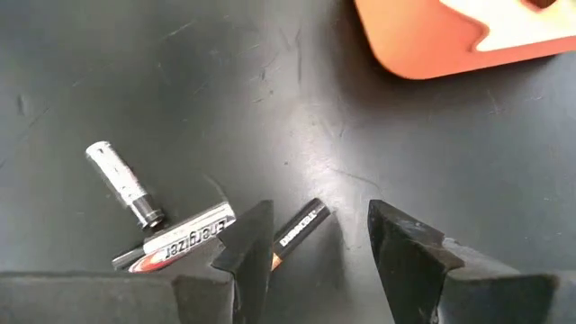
Input: How far ahead along the tool axis is the dark battery @ (301,226) from the TCP?
Output: ~0.016 m
Input: how much sideways and how much vertical for the gripper to target the dark battery @ (301,226)
Output: 0.005 m left and 0.016 m down
